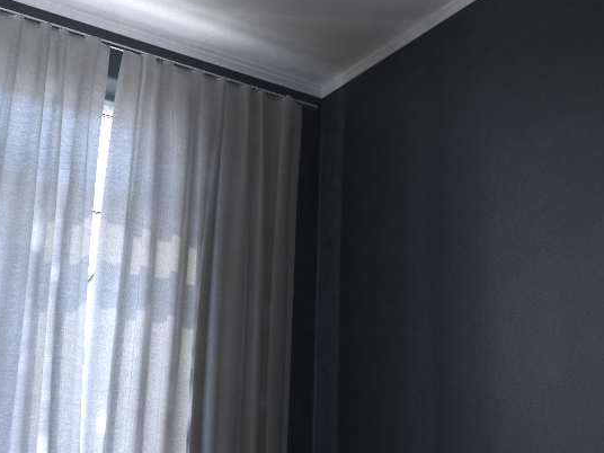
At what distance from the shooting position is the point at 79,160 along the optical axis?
4084mm

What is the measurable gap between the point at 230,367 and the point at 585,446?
5.16 ft

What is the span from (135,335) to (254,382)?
0.55 m

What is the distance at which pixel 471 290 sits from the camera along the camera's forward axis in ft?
12.7

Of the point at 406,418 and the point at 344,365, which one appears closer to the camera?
the point at 406,418

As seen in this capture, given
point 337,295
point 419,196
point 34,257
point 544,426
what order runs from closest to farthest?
point 544,426
point 34,257
point 419,196
point 337,295

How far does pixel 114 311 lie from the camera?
4.04 metres

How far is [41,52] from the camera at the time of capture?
4.13 meters

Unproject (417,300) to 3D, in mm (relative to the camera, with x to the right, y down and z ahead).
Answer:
(482, 307, 4152)

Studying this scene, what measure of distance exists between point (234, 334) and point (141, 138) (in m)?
0.92

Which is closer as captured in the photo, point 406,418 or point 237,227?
point 406,418

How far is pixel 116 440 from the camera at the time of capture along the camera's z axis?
3867 millimetres

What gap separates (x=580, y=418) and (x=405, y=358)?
99 cm

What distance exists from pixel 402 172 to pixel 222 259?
883mm

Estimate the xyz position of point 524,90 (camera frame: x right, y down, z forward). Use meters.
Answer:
(0.86, -0.53, 3.84)

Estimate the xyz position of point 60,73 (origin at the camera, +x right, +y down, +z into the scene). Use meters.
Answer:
(-0.99, -0.63, 4.14)

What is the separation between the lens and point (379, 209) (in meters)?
4.52

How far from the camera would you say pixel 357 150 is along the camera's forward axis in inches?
188

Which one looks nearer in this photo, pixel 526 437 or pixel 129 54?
pixel 526 437

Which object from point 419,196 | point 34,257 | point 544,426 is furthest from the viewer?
point 419,196

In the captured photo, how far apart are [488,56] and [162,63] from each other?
1.44m

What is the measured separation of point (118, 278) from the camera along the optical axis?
4.09 meters

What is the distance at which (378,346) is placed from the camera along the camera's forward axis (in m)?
4.32
